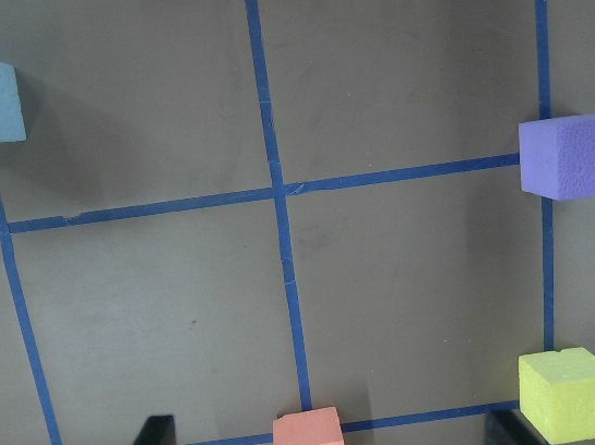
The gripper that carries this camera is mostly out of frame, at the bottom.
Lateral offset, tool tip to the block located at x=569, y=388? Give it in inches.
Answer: 8.8 inches right
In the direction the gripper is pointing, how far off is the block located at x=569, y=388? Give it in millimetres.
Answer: 257 millimetres
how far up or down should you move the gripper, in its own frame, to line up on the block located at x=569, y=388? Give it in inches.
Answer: 3.8 inches down
